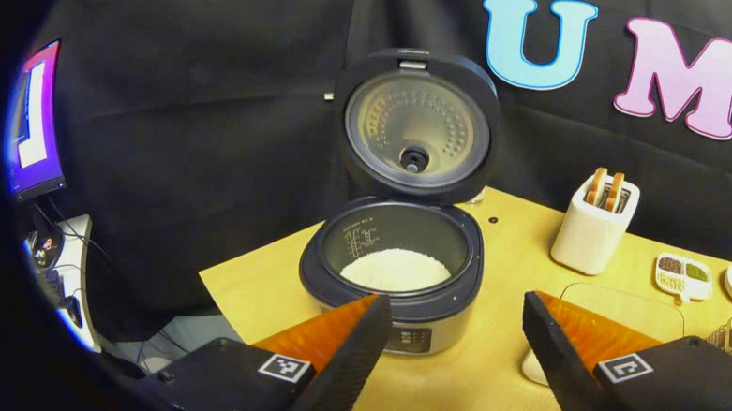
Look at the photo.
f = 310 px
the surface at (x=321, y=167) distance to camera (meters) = 1.147
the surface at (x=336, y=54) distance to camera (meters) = 0.981
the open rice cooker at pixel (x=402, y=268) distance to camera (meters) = 0.471
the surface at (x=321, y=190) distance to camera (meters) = 1.188
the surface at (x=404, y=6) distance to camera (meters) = 0.793
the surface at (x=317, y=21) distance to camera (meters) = 0.864
